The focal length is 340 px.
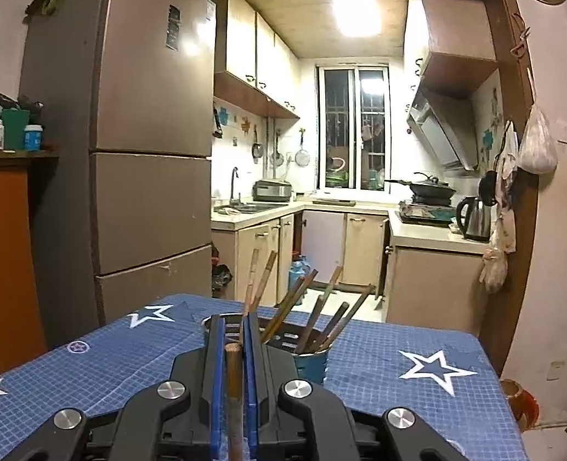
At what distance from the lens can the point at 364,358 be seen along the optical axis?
0.57 metres

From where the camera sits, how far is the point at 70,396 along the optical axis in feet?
1.22

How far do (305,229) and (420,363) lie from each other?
8.395 feet

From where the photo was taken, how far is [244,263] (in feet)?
6.10

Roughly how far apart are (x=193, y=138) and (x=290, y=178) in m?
2.38

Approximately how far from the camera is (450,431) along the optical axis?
0.36 metres

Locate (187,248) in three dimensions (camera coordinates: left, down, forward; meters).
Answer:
(0.345, 0.065, 1.190)

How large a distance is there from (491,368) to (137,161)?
102.5cm

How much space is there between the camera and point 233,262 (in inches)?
69.57

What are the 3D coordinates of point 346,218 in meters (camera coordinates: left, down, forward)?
(-0.562, -0.104, 2.962)

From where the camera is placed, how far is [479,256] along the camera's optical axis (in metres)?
1.37

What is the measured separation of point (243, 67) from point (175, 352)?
76.14 inches

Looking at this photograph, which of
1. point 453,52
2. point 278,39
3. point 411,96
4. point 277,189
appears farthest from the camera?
point 277,189

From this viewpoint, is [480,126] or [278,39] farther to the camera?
[278,39]

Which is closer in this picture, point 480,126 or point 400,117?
point 480,126

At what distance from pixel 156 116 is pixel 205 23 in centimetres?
50.0

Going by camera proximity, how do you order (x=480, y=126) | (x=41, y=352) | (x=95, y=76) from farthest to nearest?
1. (x=480, y=126)
2. (x=41, y=352)
3. (x=95, y=76)

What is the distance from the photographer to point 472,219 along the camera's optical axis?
1.49 meters

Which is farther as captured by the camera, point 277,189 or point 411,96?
point 277,189

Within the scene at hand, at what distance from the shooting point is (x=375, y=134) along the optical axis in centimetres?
335.2

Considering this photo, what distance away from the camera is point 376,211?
9.424 feet

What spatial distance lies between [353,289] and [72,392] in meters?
2.86

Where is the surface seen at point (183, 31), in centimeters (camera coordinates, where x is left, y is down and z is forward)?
(33.0, -71.3, 101.6)
